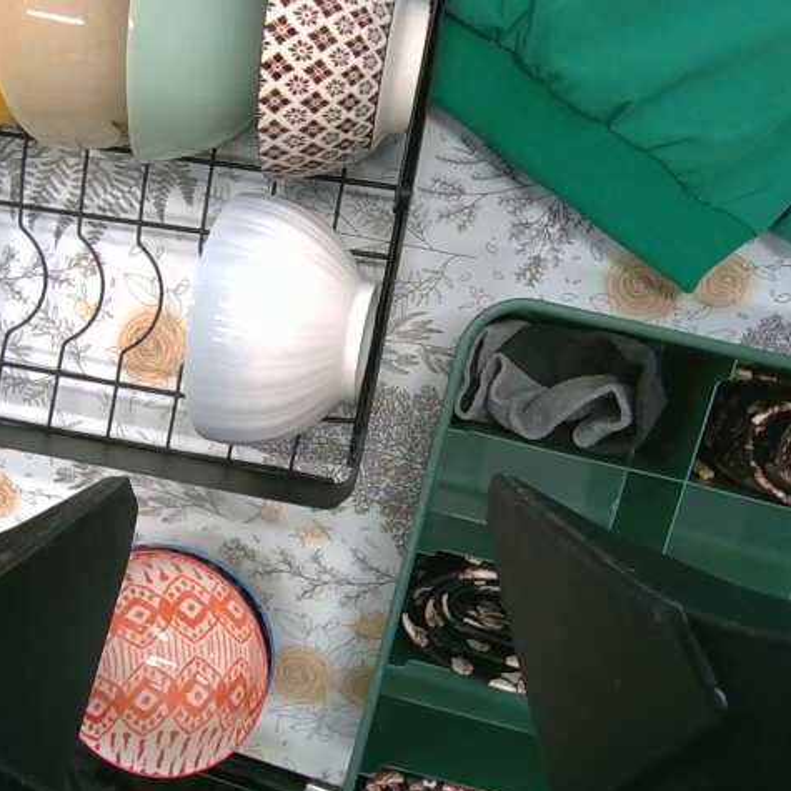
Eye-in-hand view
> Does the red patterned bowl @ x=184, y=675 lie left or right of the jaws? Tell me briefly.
From what I can see, left.
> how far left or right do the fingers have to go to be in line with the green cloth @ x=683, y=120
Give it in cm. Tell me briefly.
Roughly 16.9 cm to the right for the green cloth @ x=683, y=120.
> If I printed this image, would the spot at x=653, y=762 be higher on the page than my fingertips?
No.
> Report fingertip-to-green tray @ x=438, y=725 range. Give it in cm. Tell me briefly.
About 29.0 cm straight-line.
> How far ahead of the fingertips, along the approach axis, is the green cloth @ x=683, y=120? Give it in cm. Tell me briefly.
21.1 cm from the fingertips.
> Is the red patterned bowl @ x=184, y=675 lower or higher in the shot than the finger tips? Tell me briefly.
The red patterned bowl @ x=184, y=675 is lower in the shot.
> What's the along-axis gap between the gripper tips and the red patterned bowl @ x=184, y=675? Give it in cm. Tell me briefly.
2.3 cm or so.
